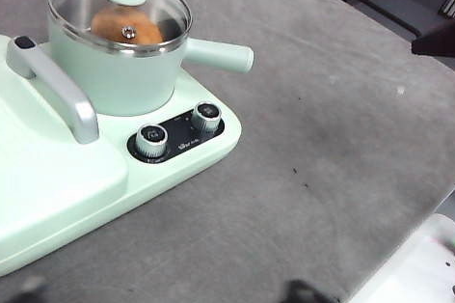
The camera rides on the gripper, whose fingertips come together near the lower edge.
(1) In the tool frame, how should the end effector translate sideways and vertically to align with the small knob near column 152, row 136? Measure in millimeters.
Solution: It's 17 mm left and 39 mm down.
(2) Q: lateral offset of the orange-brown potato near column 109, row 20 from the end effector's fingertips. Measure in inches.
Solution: Just about 2.4 in left.
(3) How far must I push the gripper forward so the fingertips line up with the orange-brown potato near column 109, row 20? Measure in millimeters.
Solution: It's 391 mm.
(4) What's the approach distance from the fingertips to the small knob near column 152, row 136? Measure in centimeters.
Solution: 35.4 cm or so.
